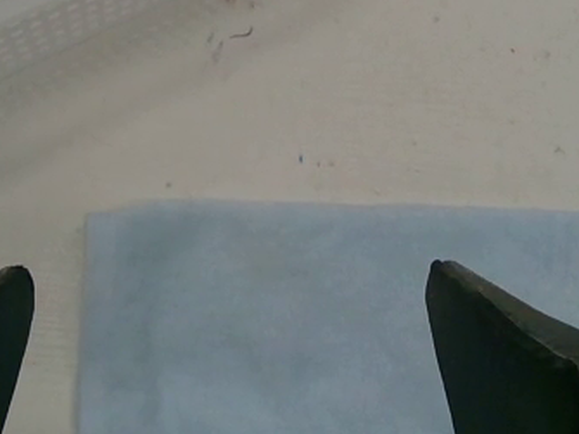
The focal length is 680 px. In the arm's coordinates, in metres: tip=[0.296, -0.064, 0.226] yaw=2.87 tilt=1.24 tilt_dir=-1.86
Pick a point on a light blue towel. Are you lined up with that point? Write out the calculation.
Light blue towel: pixel (260, 382)
Going straight down, the gripper lands at: (225, 373)
Offset right in the image ≈ 0.018 m
Offset up in the image ≈ -0.004 m
Image right, in the arm's axes = (cos(yaw), sin(yaw)) = (cos(2.87), sin(2.87)) = (-0.963, 0.268)
Image up, in the arm's axes = (-sin(yaw), cos(yaw)) = (-0.268, -0.963)
Move = offset right × image right + offset up × image up = 0.018 × (-0.963, 0.268) + (-0.004) × (-0.268, -0.963) = (-0.016, 0.009) m
Target = tip + move = (0.296, -0.064) + (-0.016, 0.009) = (0.280, -0.055) m
Length of the move = √((-0.016)² + 0.009²) = 0.018 m
Lined up (within 0.02 m)? 0.018 < 0.02, so yes
